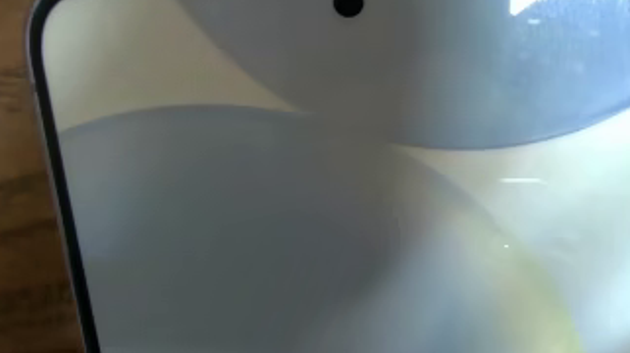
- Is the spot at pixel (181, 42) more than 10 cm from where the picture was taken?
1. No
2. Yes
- 1
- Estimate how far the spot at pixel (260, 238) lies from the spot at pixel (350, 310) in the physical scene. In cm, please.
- 1.5 cm
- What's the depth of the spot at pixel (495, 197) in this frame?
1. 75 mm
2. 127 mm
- 1
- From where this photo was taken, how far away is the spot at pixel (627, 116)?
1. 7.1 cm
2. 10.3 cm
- 1
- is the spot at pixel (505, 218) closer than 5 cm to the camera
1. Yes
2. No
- 2
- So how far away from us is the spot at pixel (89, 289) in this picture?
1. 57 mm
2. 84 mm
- 2
